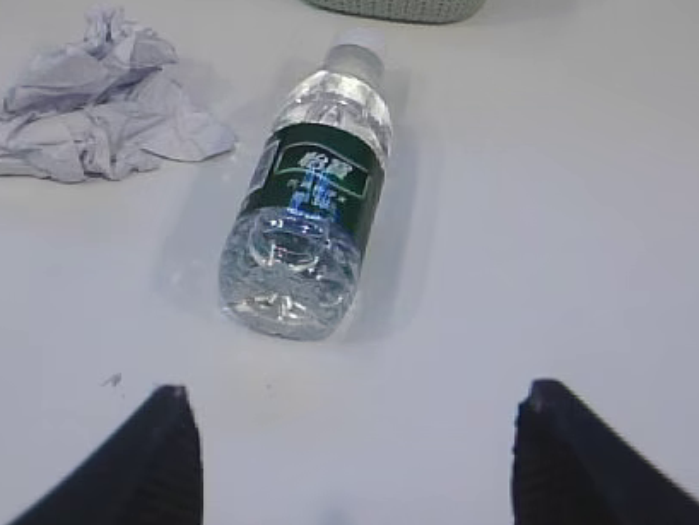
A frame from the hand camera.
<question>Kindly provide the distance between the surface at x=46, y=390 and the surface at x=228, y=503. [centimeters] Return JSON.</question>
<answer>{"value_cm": 9.4}</answer>
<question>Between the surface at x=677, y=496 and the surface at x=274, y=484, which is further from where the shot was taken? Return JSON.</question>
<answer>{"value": "surface at x=274, y=484"}</answer>
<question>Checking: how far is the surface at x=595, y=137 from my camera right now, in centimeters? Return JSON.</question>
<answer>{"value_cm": 46.8}</answer>
